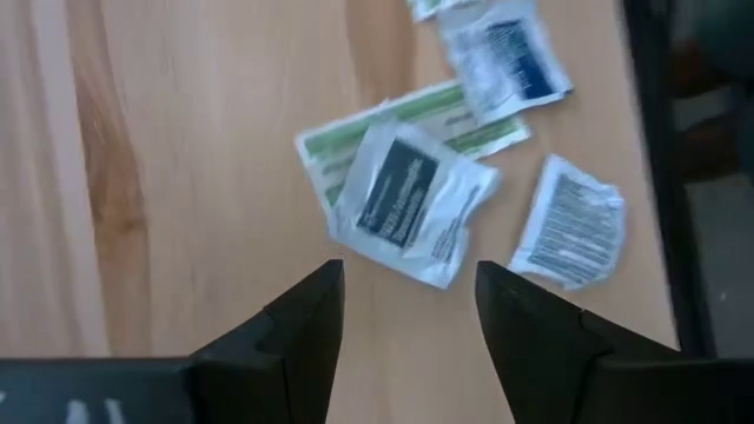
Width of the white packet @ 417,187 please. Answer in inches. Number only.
2.0
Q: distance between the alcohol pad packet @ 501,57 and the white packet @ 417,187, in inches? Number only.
2.7
